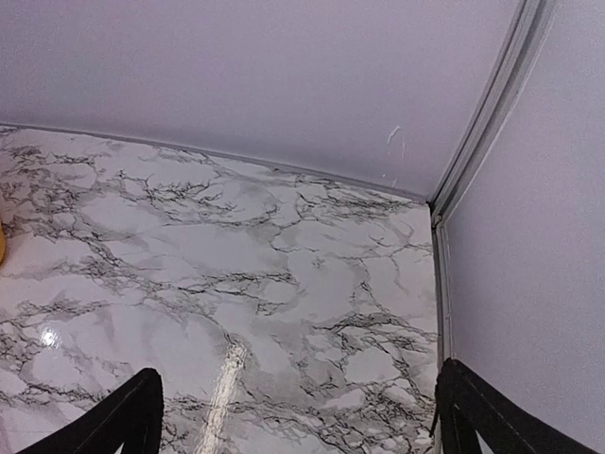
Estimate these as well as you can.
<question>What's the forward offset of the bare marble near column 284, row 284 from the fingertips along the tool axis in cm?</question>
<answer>Close to 22.7 cm.</answer>
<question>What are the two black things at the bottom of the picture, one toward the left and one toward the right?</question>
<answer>The gripper's fingers</answer>
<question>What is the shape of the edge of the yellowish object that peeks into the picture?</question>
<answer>Curved, rounded</answer>
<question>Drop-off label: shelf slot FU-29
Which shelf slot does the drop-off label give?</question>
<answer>The drop-off label gives shelf slot FU-29.</answer>
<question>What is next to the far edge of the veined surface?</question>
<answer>A plain grey upright panel</answer>
